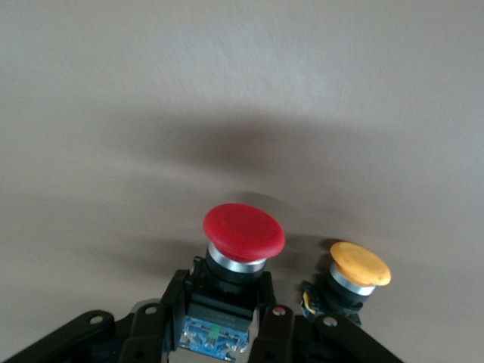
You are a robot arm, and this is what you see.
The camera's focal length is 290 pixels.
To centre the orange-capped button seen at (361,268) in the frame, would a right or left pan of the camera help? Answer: right
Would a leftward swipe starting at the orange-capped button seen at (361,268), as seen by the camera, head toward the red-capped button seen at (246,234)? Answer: yes
